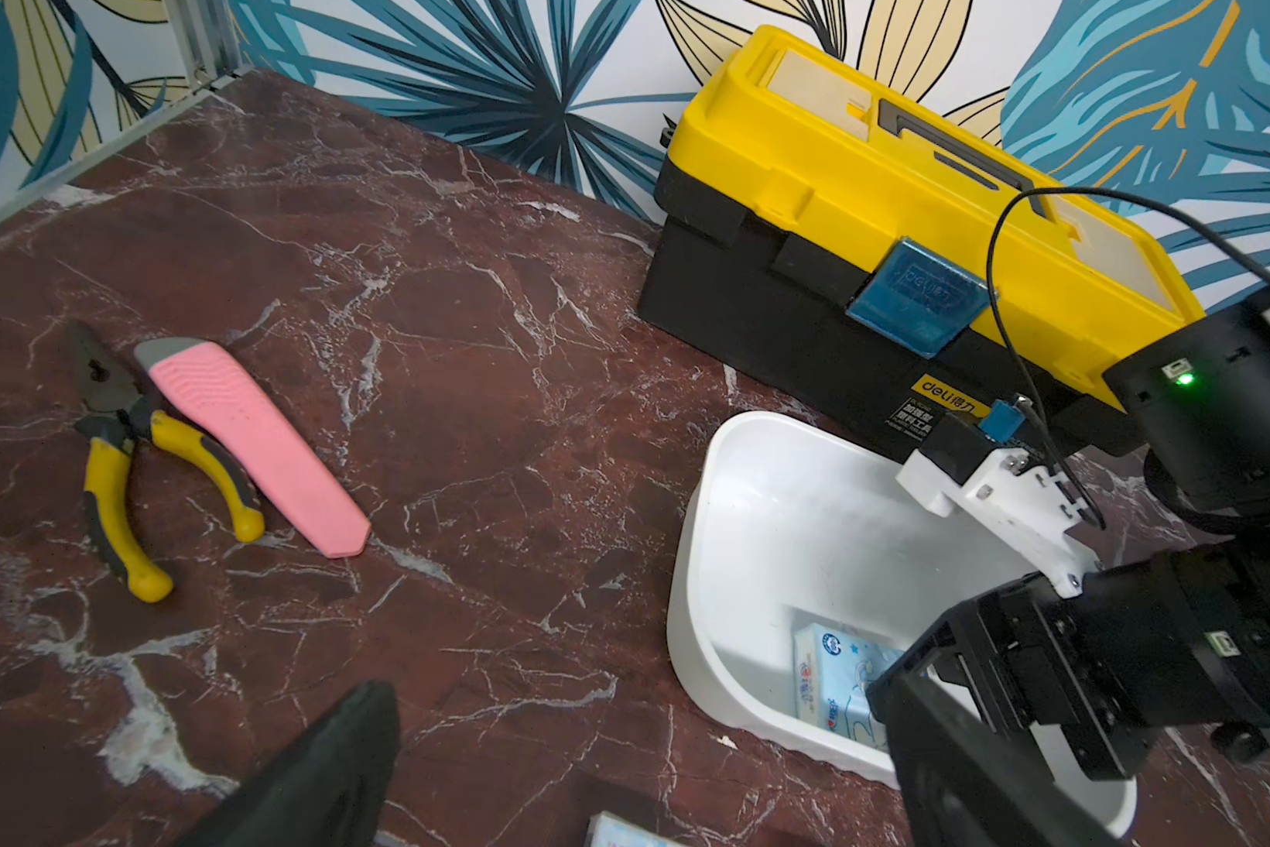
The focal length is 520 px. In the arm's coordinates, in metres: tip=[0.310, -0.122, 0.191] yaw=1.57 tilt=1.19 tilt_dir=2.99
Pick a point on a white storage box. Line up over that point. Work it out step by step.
White storage box: at (809, 540)
Going straight down, the gripper lands at: (493, 795)
Gap right in the picture: about 0.184 m
Gap up in the picture: about 0.136 m
Picture right, in the arm's axes = (cos(yaw), sin(yaw)) = (cos(1.57), sin(1.57)) = (0.001, 1.000)
Picture up, in the arm's axes = (-sin(yaw), cos(yaw)) = (-1.000, 0.001)
Move = gap right * picture right + gap up * picture up = 0.184 * (0.001, 1.000) + 0.136 * (-1.000, 0.001) = (-0.136, 0.184) m
Goal = tip + move = (0.310, -0.122) + (-0.136, 0.184) = (0.174, 0.062) m
Length of the move = sqrt((-0.136)^2 + 0.184^2) = 0.229 m
Lined up before moving (within 0.02 m)? 0.229 >= 0.02, so no
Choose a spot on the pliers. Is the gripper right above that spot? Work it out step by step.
Pliers: at (124, 418)
Going straight down, the gripper lands at: (493, 795)
Gap right in the picture: about -0.206 m
Gap up in the picture: about 0.138 m
Picture right, in the arm's axes = (cos(yaw), sin(yaw)) = (cos(1.57), sin(1.57)) = (0.001, 1.000)
Picture up, in the arm's axes = (-sin(yaw), cos(yaw)) = (-1.000, 0.001)
Move = gap right * picture right + gap up * picture up = -0.206 * (0.001, 1.000) + 0.138 * (-1.000, 0.001) = (-0.138, -0.206) m
Goal = tip + move = (0.310, -0.122) + (-0.138, -0.206) = (0.172, -0.328) m
Length of the move = sqrt((-0.138)^2 + (-0.206)^2) = 0.248 m
Lined up (within 0.02 m)? 0.248 >= 0.02, so no
